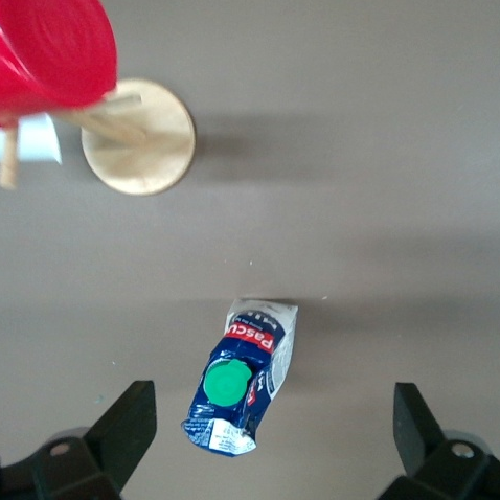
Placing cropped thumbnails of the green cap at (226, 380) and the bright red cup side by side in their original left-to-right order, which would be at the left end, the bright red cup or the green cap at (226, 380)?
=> The bright red cup.
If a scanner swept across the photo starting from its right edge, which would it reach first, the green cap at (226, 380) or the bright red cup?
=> The green cap.
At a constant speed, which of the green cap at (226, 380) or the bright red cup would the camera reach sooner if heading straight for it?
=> The bright red cup.
